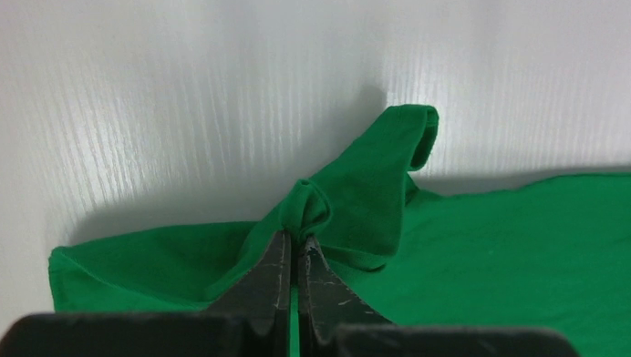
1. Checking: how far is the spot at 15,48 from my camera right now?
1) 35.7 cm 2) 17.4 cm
2) 17.4 cm
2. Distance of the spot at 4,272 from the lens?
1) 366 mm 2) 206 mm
2) 206 mm
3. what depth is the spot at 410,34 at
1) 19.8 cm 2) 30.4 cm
1) 19.8 cm
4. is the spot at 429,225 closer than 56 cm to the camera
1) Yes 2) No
1) Yes
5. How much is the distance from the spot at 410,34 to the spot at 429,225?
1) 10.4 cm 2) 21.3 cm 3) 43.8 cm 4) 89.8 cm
1) 10.4 cm
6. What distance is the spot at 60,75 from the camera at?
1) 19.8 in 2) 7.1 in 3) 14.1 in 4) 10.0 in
2) 7.1 in
